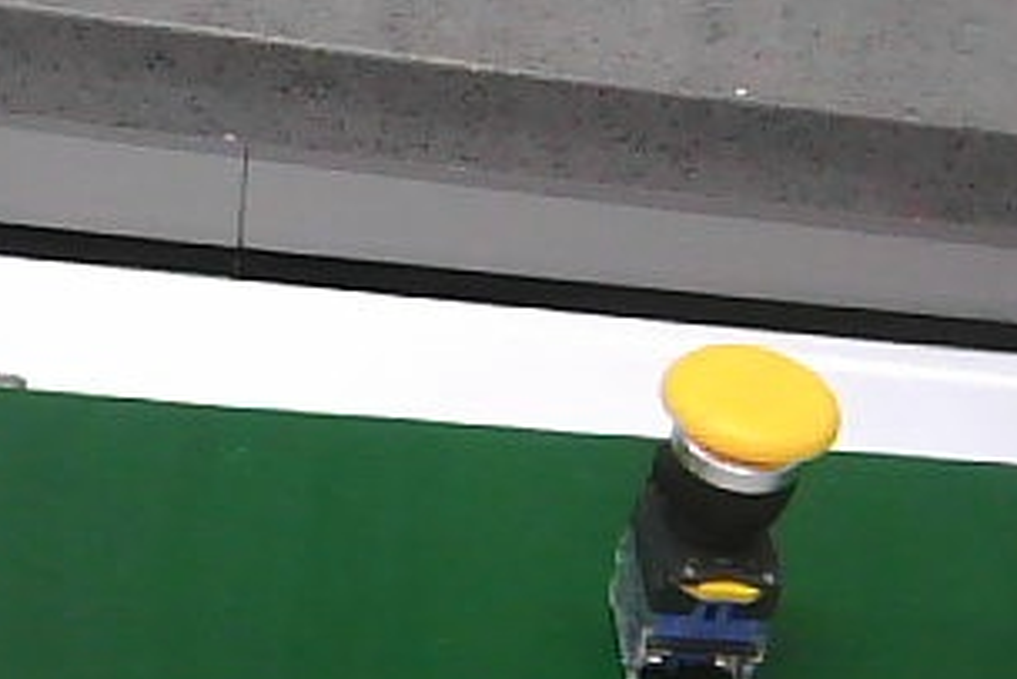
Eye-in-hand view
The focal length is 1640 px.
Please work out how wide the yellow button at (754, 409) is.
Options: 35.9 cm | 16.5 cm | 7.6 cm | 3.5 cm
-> 3.5 cm
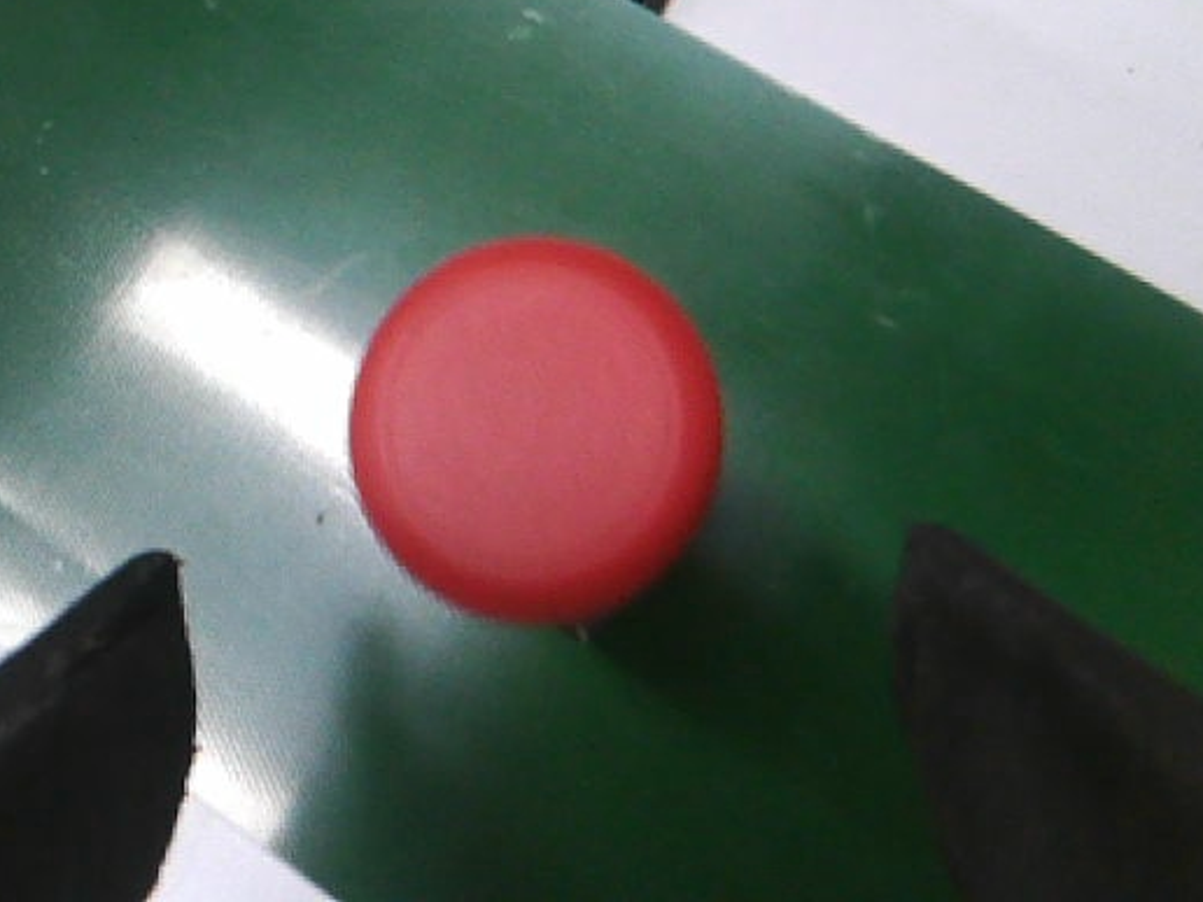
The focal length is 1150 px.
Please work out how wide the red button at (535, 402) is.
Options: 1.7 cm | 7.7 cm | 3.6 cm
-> 3.6 cm
